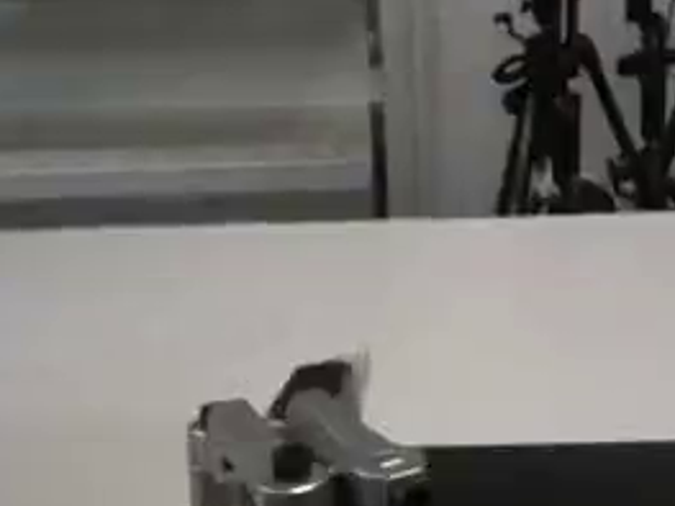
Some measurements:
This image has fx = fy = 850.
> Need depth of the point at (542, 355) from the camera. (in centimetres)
The point at (542, 355) has a depth from the camera of 45.6 cm.
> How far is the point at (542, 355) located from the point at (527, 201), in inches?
The distance of the point at (542, 355) from the point at (527, 201) is about 31.2 in.
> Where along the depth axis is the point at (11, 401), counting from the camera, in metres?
From the viewpoint of this photo, the point at (11, 401) is 0.478 m away.
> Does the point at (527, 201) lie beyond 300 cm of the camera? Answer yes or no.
No
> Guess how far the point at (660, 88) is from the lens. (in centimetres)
In camera coordinates, the point at (660, 88) has a depth of 118.3 cm.
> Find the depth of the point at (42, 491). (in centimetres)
The range from the camera to the point at (42, 491) is 39.3 cm.
